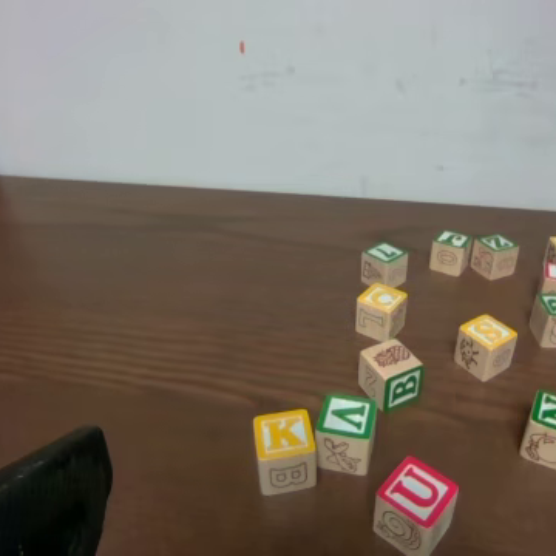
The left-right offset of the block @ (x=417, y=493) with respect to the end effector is 1.3 inches to the right.
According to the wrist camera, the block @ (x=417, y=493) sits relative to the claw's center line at 4.9 inches down.
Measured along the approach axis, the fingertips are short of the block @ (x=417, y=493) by 3.9 inches.
